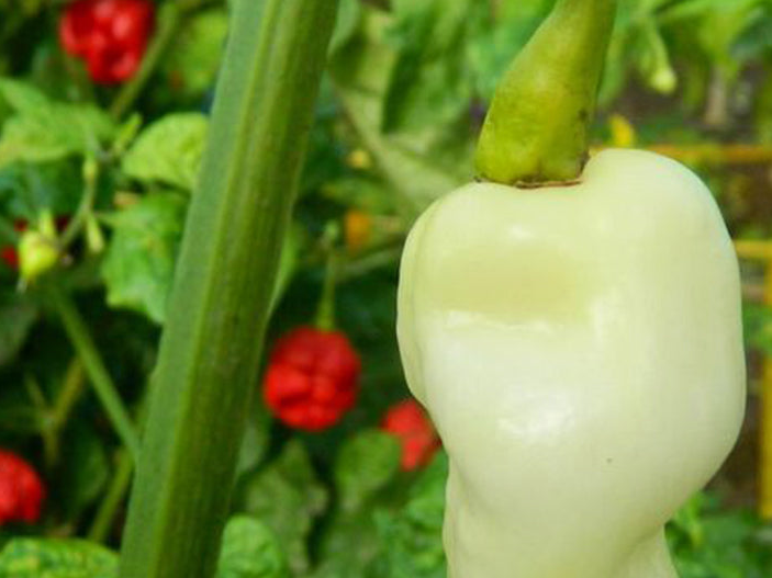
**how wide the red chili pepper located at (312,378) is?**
~0.033 m

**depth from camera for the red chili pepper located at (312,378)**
~0.806 m

